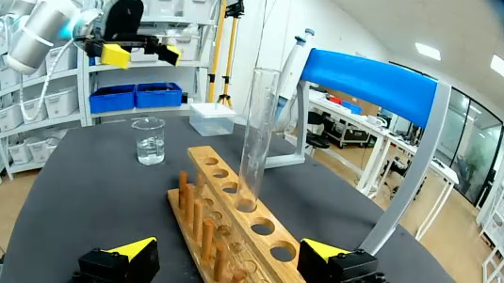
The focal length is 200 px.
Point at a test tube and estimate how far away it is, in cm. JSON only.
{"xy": [262, 104], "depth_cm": 14.1}
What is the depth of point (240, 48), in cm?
216.7
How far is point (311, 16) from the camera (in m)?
2.239
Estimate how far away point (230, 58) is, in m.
1.813
